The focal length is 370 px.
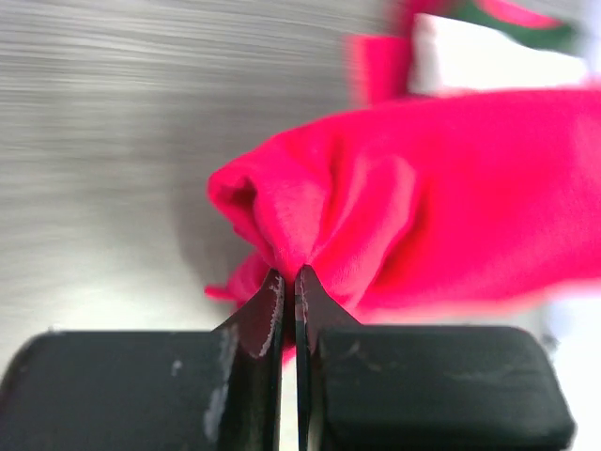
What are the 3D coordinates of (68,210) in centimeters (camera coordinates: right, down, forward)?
(-12.8, -0.9, 20.1)

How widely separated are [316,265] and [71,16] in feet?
0.590

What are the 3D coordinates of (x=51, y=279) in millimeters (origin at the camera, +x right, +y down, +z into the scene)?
(-138, 29, 202)

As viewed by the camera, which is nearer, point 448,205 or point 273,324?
point 273,324

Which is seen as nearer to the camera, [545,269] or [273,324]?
[273,324]

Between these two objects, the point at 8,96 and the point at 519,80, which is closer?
the point at 8,96

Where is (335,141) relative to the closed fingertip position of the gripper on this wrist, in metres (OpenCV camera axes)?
(0.018, -0.054, 0.005)

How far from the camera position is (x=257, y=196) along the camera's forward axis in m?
0.137

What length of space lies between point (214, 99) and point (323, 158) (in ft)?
0.388

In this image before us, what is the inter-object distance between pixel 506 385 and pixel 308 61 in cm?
27.6

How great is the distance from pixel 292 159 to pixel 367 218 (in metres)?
0.040

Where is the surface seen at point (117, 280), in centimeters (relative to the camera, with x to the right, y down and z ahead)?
(-11.1, 3.2, 22.1)

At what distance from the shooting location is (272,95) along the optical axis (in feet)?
0.850

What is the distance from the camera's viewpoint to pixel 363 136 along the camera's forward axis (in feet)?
0.502

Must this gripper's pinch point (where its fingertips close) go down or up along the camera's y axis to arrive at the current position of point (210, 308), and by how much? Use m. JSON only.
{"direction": "down", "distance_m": 0.039}

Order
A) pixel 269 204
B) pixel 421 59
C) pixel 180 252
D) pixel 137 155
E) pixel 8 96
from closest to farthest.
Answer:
pixel 269 204, pixel 8 96, pixel 137 155, pixel 180 252, pixel 421 59

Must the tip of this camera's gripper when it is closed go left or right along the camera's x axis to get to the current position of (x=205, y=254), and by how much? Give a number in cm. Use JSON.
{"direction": "left", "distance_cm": 6.2}

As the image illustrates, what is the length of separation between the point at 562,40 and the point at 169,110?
1.353 feet

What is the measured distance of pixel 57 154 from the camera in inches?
7.63

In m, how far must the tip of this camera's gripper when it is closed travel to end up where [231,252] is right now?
0.121

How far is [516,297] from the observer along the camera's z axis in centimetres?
16.3

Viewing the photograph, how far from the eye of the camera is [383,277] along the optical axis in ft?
0.546

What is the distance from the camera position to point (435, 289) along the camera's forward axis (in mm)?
162

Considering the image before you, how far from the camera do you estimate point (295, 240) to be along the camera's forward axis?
135 millimetres

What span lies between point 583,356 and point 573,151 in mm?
664

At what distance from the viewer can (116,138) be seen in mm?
208

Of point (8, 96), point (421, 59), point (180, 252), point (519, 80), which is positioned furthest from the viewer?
point (519, 80)
